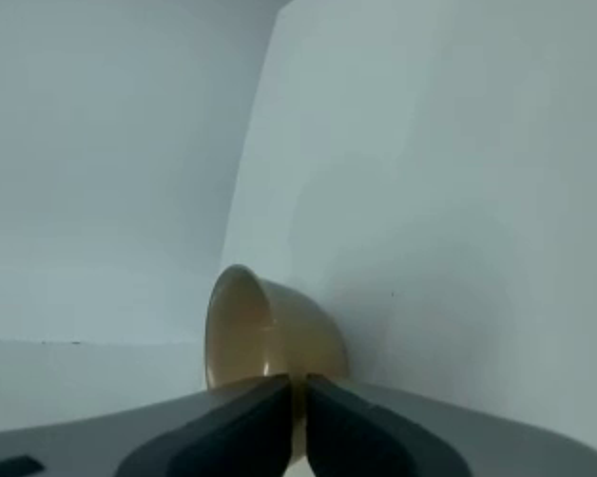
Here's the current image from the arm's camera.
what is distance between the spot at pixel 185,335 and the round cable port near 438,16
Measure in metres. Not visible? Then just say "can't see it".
can't see it
Which is the more distant of the spot at pixel 113,181 and the bowl? Not visible? Then just say "can't see it".
The spot at pixel 113,181 is more distant.
dist the spot at pixel 388,356 to the spot at pixel 369,337 in metres?
It's about 0.016 m.
